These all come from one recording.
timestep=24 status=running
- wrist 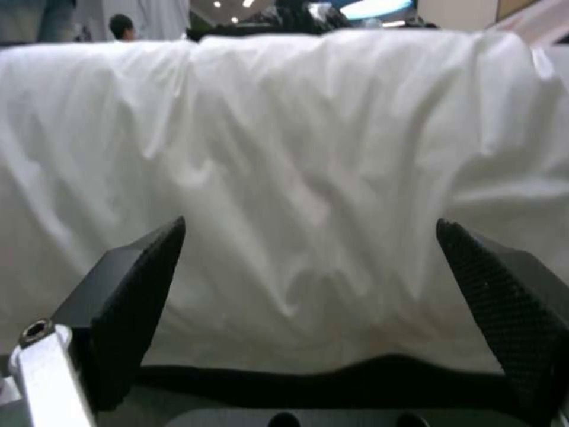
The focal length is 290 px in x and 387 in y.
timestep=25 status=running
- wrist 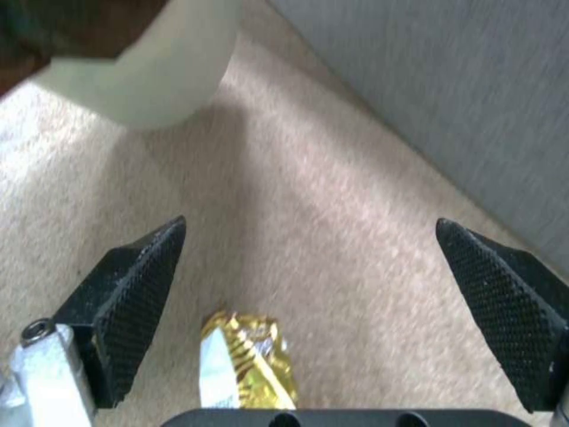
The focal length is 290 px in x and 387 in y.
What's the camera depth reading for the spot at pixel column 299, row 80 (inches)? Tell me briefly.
16.0 in.
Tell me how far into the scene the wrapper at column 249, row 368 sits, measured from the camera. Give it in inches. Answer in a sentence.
I'd estimate 7.7 in.
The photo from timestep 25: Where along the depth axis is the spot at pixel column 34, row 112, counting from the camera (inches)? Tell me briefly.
About 15.4 in from the camera.
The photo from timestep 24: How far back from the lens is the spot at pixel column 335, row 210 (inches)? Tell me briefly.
6.3 in or so.
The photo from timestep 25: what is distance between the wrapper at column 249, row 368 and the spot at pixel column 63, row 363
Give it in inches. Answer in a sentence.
I get 5.8 in.
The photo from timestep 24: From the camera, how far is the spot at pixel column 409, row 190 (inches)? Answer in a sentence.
It's roughly 6.0 in from the lens.
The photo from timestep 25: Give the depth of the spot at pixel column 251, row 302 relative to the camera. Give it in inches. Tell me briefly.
Around 10.5 in.
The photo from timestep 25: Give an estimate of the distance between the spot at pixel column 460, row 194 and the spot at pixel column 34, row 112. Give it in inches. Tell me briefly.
Looks like 21.4 in.
